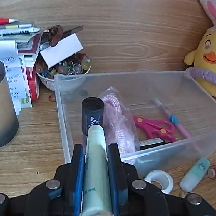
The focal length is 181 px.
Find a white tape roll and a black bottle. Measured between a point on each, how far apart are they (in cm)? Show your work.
White tape roll: at (160, 180), depth ≈ 21.3 cm
Black bottle: at (92, 114), depth ≈ 19.9 cm
Gap in the image plane ≈ 12.6 cm
Depth gap = 21.3 - 19.9 = 1.4 cm
Distance = √(gap in the image plane² + depth gap²) = √(12.6² + 1.4²) = 12.7 cm
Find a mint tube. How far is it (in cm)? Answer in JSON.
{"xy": [194, 175], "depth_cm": 22.2}
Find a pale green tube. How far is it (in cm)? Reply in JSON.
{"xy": [96, 173], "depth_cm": 9.7}
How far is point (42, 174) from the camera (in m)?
0.227
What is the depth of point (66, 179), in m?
0.080
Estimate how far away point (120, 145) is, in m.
0.190
